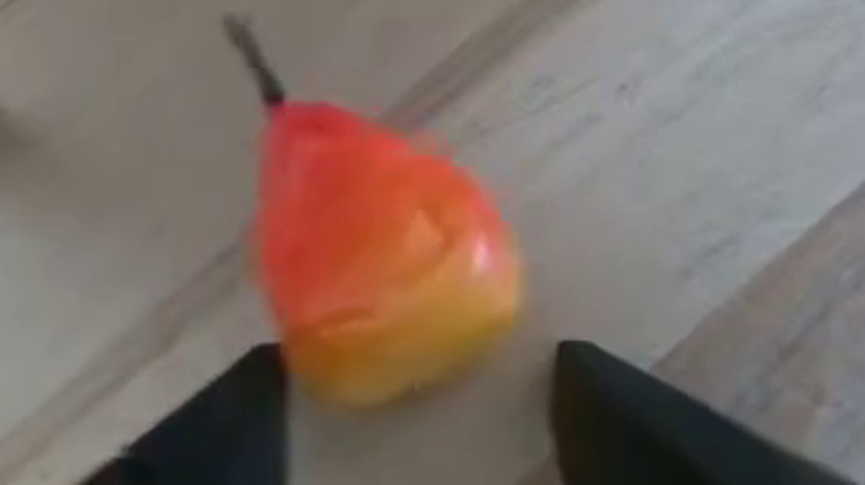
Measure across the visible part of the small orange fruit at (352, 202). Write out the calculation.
Real size ≈ 2.7 cm
Endpoints: (256, 216), (478, 184)
Size in the image = sqrt((478 - 256)^2 + (216 - 184)^2) = 224 px
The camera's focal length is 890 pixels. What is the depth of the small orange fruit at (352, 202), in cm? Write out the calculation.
Depth = focal length * real size / size in the image = 890 * 2.7 / 224 = 10.7 cm
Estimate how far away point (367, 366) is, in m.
0.10
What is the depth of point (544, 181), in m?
0.12
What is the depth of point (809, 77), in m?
0.12
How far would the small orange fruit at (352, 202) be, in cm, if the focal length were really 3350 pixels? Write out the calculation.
Depth = focal length * real size / size in the image = 3350 * 2.7 / 224 = 40.4 cm
